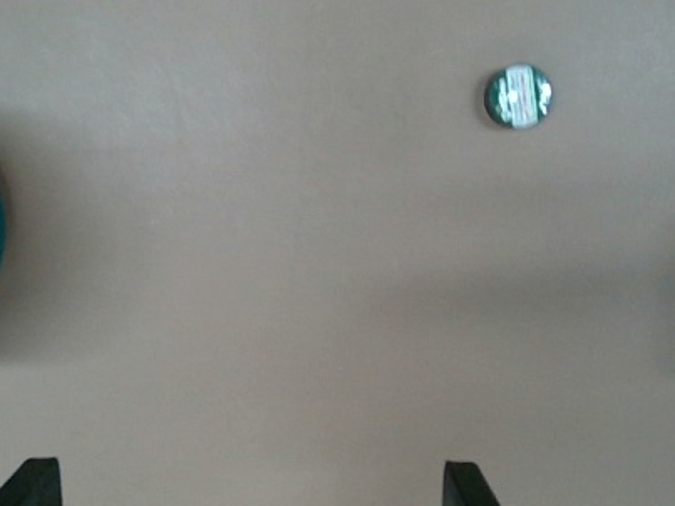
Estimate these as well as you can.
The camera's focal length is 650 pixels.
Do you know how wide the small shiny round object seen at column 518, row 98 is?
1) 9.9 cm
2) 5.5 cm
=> 2
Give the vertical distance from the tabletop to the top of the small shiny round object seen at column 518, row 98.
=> 1.8 cm
